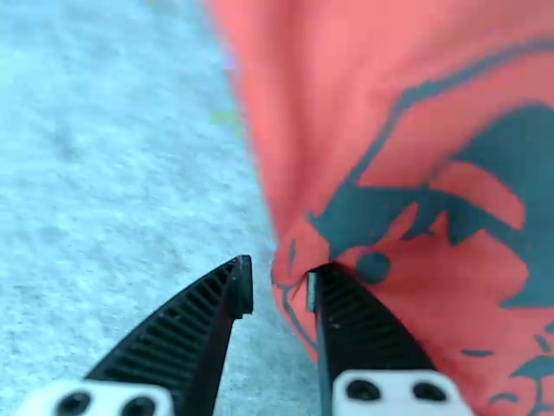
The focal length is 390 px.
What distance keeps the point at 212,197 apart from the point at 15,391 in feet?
0.481

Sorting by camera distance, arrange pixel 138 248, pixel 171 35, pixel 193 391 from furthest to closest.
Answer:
pixel 138 248
pixel 171 35
pixel 193 391

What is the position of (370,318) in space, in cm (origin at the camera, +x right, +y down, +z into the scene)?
(2.6, 2.8, 9.8)

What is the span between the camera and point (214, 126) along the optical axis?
0.122 meters

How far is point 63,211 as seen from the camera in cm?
13.8

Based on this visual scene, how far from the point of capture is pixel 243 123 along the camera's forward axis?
0.120 metres

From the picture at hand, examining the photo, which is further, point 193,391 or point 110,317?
point 110,317

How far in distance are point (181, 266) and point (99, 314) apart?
0.044 metres

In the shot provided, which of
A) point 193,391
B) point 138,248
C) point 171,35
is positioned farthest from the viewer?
point 138,248

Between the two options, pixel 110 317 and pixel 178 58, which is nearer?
pixel 178 58

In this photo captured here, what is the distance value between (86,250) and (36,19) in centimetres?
7.7

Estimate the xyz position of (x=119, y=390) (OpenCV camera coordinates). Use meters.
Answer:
(-0.028, 0.035, 0.075)

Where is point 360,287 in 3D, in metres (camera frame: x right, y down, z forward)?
(0.027, 0.024, 0.112)

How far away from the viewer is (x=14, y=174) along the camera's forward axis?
13.2cm

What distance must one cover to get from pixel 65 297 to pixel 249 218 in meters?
0.083

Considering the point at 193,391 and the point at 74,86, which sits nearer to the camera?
the point at 193,391

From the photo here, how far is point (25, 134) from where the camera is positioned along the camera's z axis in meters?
0.125

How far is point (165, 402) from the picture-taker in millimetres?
73

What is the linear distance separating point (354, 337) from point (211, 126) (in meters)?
0.073

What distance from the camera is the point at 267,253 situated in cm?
14.4

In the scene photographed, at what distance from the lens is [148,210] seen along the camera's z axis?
137mm

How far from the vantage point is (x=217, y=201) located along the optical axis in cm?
13.4

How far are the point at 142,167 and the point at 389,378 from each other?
3.73 inches
